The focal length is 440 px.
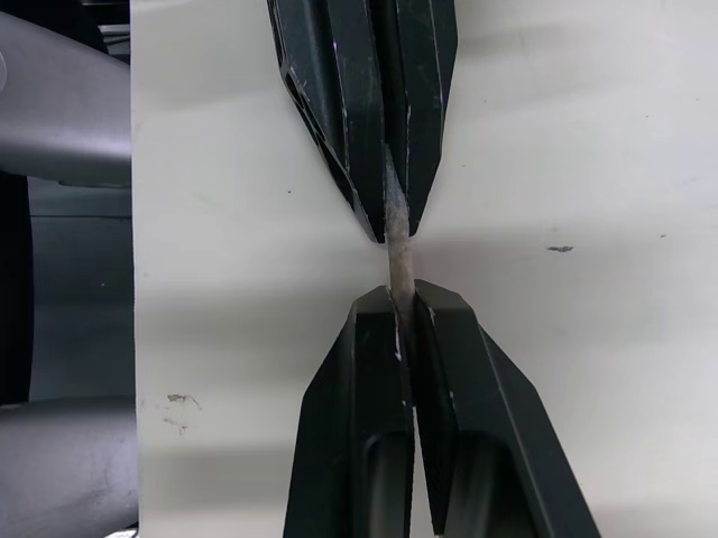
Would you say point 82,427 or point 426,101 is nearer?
point 426,101

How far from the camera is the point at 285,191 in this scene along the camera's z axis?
106 mm

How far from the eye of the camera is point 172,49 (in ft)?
0.358

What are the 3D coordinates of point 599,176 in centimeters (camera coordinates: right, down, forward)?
(6.1, -2.3, 10.9)

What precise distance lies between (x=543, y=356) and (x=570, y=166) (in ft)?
0.158

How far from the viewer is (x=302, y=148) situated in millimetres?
107

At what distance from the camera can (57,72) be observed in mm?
246

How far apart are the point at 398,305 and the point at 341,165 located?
0.104 ft

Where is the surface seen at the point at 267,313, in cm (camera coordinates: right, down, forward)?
(-2.1, 1.1, 10.2)

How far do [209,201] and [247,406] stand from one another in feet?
0.161

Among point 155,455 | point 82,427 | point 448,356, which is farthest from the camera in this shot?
point 82,427

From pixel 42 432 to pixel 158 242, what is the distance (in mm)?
211

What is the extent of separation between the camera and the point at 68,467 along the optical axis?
0.237 m

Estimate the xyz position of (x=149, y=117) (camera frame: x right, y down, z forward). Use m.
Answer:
(-0.051, -0.037, 0.107)

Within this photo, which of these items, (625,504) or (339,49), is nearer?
(339,49)

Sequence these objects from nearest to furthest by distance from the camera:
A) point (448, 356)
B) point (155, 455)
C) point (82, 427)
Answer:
1. point (448, 356)
2. point (155, 455)
3. point (82, 427)

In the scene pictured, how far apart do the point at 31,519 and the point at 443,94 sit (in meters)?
0.286

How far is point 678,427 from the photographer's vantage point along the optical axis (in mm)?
102

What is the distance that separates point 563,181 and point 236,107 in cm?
8.4

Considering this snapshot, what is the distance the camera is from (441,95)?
0.278 feet

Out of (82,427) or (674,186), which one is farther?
(82,427)

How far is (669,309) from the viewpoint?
0.345 feet

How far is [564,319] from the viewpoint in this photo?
103 millimetres
